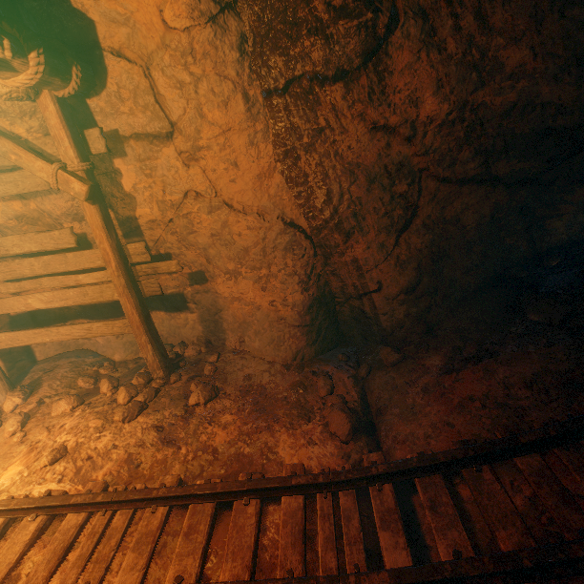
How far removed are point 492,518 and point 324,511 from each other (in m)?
1.22

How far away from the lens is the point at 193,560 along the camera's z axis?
237 cm

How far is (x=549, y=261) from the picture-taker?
13.1 feet

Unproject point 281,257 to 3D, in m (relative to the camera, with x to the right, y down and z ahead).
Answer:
(-0.13, -0.47, 4.06)

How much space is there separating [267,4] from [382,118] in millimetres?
1531

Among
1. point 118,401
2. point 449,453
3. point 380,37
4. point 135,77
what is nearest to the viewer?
point 449,453

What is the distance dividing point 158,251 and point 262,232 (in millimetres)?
1652

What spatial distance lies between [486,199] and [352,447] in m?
3.42

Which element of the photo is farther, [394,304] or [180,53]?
[394,304]

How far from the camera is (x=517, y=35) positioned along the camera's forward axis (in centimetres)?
292

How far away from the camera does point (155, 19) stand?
9.20 feet

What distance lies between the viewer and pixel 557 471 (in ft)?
7.34

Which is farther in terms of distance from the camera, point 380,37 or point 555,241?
point 555,241

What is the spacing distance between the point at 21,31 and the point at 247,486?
4117 millimetres

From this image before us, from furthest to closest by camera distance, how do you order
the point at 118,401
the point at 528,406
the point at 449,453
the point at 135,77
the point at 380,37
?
the point at 118,401
the point at 135,77
the point at 380,37
the point at 528,406
the point at 449,453

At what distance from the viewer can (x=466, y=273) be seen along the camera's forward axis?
4.10m

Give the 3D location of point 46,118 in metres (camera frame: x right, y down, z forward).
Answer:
(-2.42, -1.71, 3.02)

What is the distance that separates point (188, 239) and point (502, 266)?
4.38 meters

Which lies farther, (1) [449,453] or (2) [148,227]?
(2) [148,227]

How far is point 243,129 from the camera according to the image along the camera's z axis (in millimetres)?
3454

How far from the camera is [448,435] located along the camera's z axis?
2.83 metres

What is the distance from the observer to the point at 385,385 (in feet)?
12.1

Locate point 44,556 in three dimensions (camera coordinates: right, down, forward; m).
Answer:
(-2.05, 2.19, 2.58)
